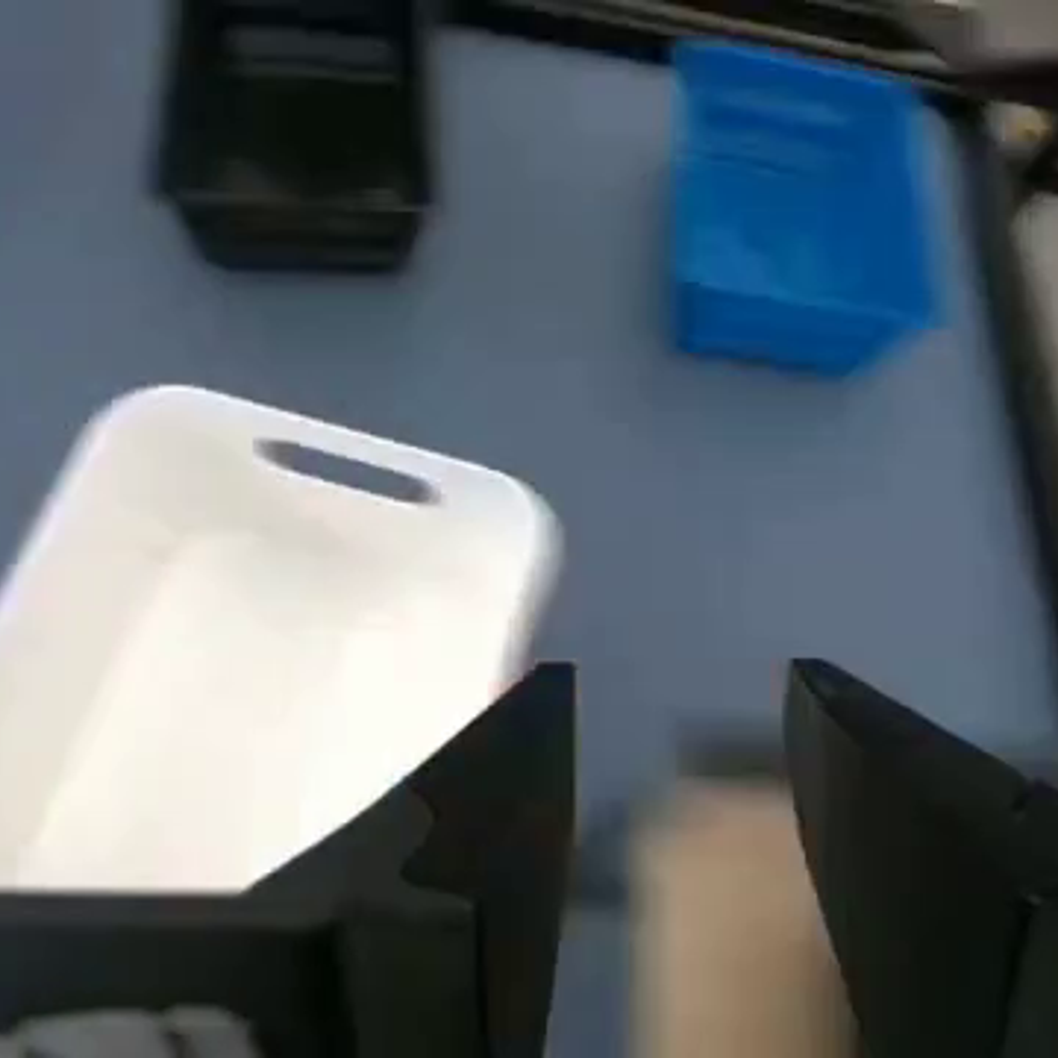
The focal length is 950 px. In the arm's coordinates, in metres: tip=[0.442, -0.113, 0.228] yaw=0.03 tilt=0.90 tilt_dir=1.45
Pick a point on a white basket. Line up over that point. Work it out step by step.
White basket: pixel (230, 636)
Spot straight below the gripper: (479, 947)
Gap right in the image ≈ -0.097 m
Gap up in the image ≈ 0.101 m
Image right, in the arm's axes = (cos(yaw), sin(yaw)) = (cos(0.03), sin(0.03)) = (1.000, 0.030)
Image up, in the arm's axes = (-sin(yaw), cos(yaw)) = (-0.030, 1.000)
Move = gap right × image right + gap up × image up = -0.097 × (1.000, 0.030) + 0.101 × (-0.030, 1.000) = (-0.100, 0.098) m
Target = tip + move = (0.442, -0.113) + (-0.100, 0.098) = (0.342, -0.015) m
Length of the move = √((-0.100)² + 0.098²) = 0.140 m
Lined up already (within 0.02 m)? 0.140 ≥ 0.02, so no
